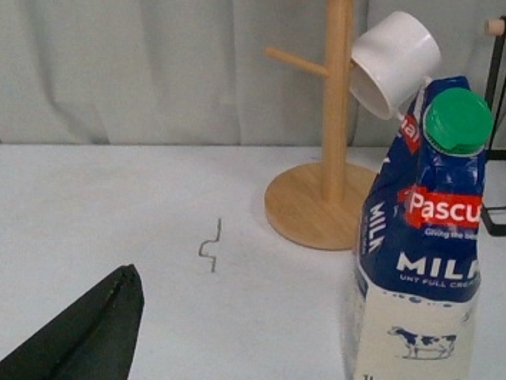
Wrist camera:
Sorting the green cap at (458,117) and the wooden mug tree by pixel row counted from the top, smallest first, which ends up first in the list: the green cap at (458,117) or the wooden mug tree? The green cap
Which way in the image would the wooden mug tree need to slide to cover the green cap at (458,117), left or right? Right
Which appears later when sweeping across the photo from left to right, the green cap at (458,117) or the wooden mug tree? The green cap
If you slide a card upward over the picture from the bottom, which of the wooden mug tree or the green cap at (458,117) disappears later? The green cap
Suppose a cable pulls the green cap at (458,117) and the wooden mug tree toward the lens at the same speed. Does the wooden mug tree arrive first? No
